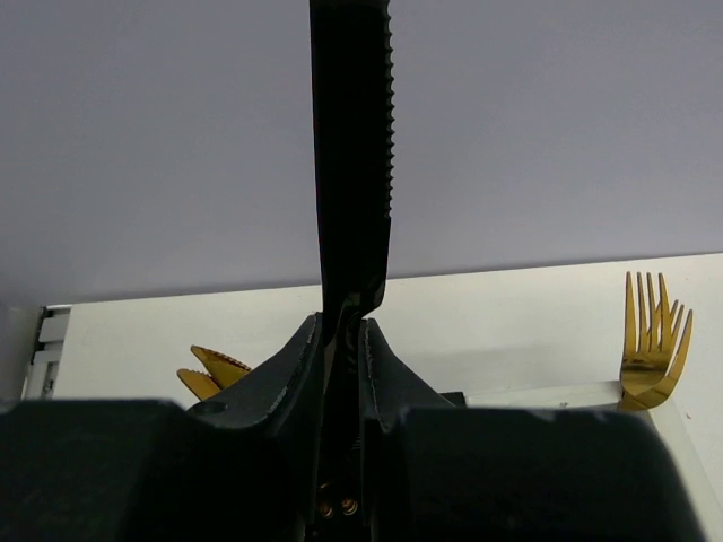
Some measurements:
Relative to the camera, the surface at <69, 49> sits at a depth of 0.188 meters.
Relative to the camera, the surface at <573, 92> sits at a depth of 0.237 meters.
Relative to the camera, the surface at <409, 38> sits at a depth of 0.201 meters.
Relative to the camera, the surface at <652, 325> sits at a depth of 0.202 meters.
